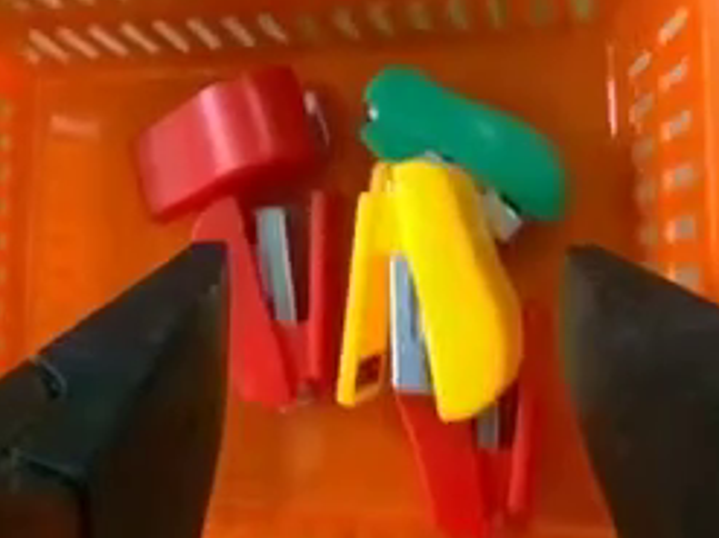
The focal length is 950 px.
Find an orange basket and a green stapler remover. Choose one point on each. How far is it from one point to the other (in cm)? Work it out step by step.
Orange basket: at (676, 47), depth ≈ 12.7 cm
Green stapler remover: at (470, 135), depth ≈ 15.9 cm
Gap across the image ≈ 2.6 cm
Depth gap = 15.9 − 12.7 = 3.2 cm
Total distance = √(gap across the image² + depth gap²) = √(2.6² + 3.2²) = 4.1 cm
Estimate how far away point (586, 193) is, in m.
0.167
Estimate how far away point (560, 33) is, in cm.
17.1
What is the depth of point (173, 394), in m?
0.077
